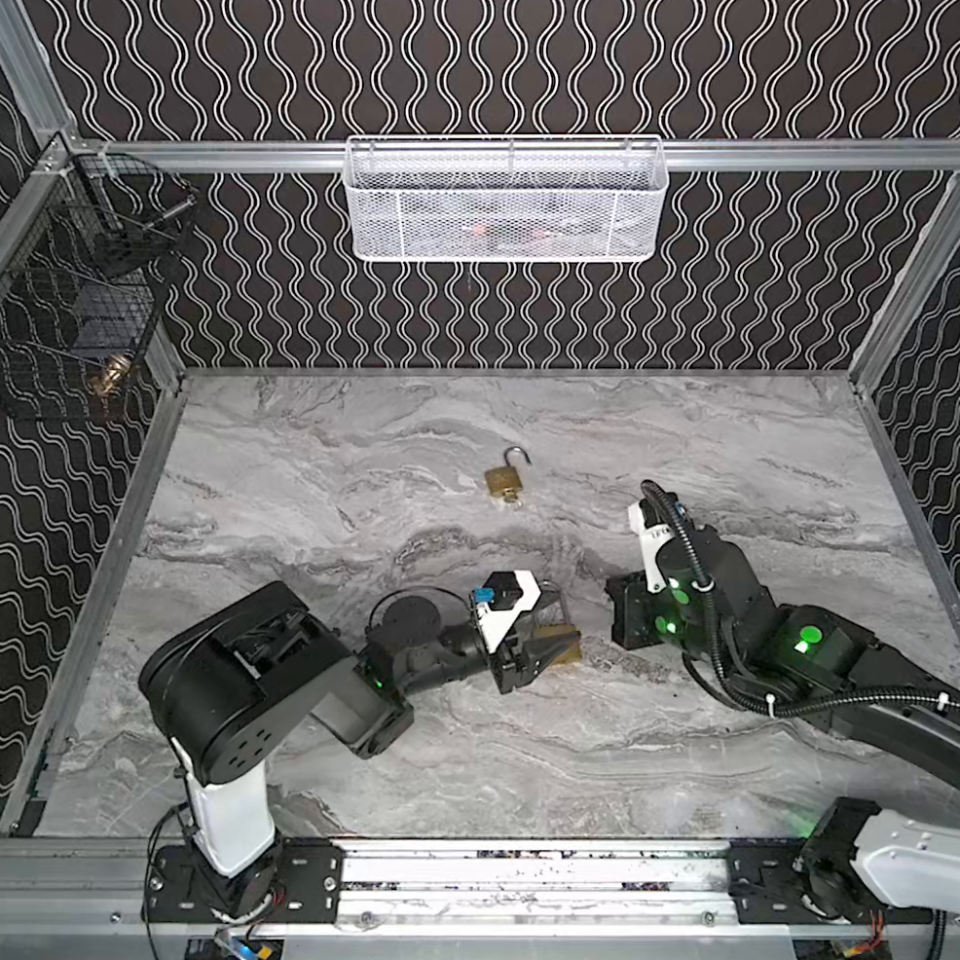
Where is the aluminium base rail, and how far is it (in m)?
(395, 896), 0.759 m
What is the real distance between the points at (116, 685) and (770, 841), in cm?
78.4
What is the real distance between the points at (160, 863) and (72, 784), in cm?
15.3
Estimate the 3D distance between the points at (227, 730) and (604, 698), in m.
0.54
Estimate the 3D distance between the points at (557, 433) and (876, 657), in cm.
66.4
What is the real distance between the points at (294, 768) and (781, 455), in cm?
81.8
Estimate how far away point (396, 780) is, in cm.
83.0
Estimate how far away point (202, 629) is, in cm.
52.0
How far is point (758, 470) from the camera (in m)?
1.10
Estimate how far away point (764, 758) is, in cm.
84.2
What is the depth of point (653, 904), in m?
0.75
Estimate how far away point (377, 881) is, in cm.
77.1
